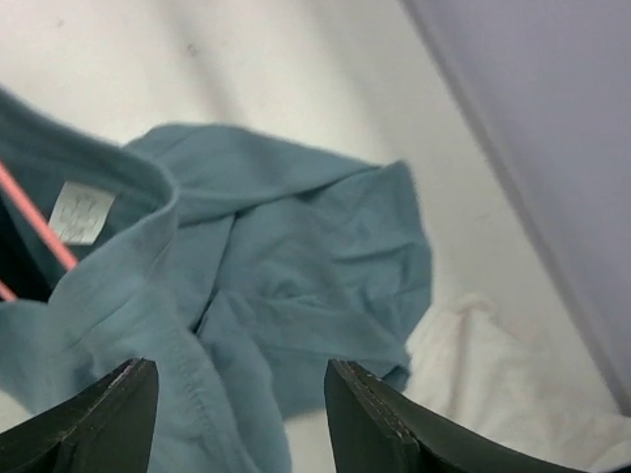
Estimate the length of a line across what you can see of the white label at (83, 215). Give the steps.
True size ≈ 2.4 cm
Edge pixels: (54, 204), (104, 224)
Size in pixels = √((104 - 54)² + (224 - 204)²) = 54 px
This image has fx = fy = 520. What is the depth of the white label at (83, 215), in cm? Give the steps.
Depth = focal length × true size / size in pixels = 520 × 2.4 / 54 = 23.1 cm
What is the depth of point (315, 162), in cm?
52.3
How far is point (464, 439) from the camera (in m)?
0.084
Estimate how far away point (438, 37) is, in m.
0.639
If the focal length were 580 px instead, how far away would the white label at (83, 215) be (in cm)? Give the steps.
Depth = focal length × true size / size in pixels = 580 × 2.4 / 54 = 25.8 cm
